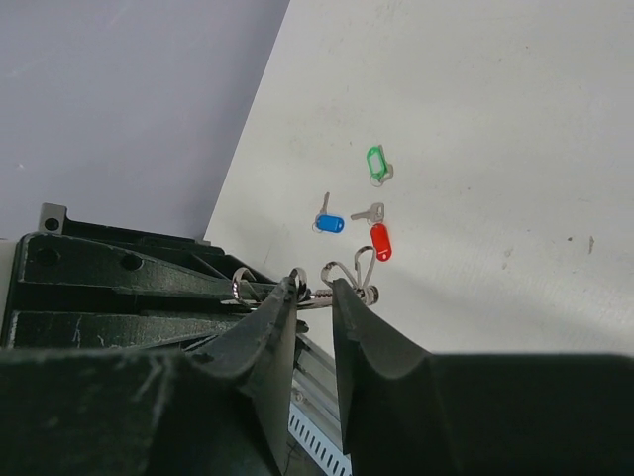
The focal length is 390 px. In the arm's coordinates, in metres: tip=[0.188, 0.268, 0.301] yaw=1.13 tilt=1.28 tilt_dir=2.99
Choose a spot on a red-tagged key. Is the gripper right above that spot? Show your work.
Red-tagged key: pixel (379, 235)
Where the gripper would land: (529, 324)
Offset right in the picture ≈ -0.152 m
Offset up in the picture ≈ 0.114 m
Picture right, in the arm's axes = (cos(yaw), sin(yaw)) = (cos(1.13), sin(1.13)) = (0.427, 0.904)
Picture up, in the arm's axes = (-sin(yaw), cos(yaw)) = (-0.904, 0.427)
Move = offset right × picture right + offset up × picture up = -0.152 × (0.427, 0.904) + 0.114 × (-0.904, 0.427) = (-0.168, -0.089) m
Goal = tip + move = (0.188, 0.268) + (-0.168, -0.089) = (0.020, 0.179) m
Length of the move = √((-0.168)² + (-0.089)²) = 0.190 m
Lined up (within 0.02 m)? 0.190 ≥ 0.02, so no
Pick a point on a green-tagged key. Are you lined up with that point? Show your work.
Green-tagged key: pixel (381, 171)
Where the gripper would land: (529, 324)
Offset right in the picture ≈ -0.145 m
Offset up in the picture ≈ 0.198 m
Picture right, in the arm's axes = (cos(yaw), sin(yaw)) = (cos(1.13), sin(1.13)) = (0.427, 0.904)
Picture up, in the arm's axes = (-sin(yaw), cos(yaw)) = (-0.904, 0.427)
Move = offset right × picture right + offset up × picture up = -0.145 × (0.427, 0.904) + 0.198 × (-0.904, 0.427) = (-0.241, -0.047) m
Goal = tip + move = (0.188, 0.268) + (-0.241, -0.047) = (-0.053, 0.221) m
Length of the move = √((-0.241)² + (-0.047)²) = 0.246 m
Lined up (within 0.02 m)? 0.246 ≥ 0.02, so no
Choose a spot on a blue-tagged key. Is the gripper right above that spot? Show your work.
Blue-tagged key: pixel (331, 223)
Where the gripper would land: (529, 324)
Offset right in the picture ≈ -0.232 m
Offset up in the picture ≈ 0.147 m
Picture right, in the arm's axes = (cos(yaw), sin(yaw)) = (cos(1.13), sin(1.13)) = (0.427, 0.904)
Picture up, in the arm's axes = (-sin(yaw), cos(yaw)) = (-0.904, 0.427)
Move = offset right × picture right + offset up × picture up = -0.232 × (0.427, 0.904) + 0.147 × (-0.904, 0.427) = (-0.232, -0.147) m
Goal = tip + move = (0.188, 0.268) + (-0.232, -0.147) = (-0.044, 0.121) m
Length of the move = √((-0.232)² + (-0.147)²) = 0.275 m
Lined up (within 0.02 m)? 0.275 ≥ 0.02, so no
